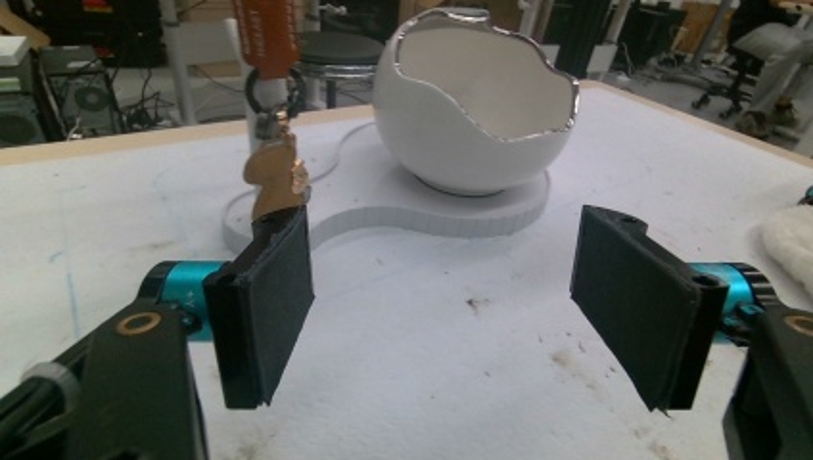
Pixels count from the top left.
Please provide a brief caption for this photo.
Robot gripper facing a tabletop bowl and keychain
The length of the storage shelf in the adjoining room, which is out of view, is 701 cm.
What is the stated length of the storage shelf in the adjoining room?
701 cm
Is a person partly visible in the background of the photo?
Yes, part of a seated person is visible in the background.
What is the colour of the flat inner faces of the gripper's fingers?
Black
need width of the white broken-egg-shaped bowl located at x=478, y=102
For the white broken-egg-shaped bowl located at x=478, y=102, the width is 12.7 centimetres.
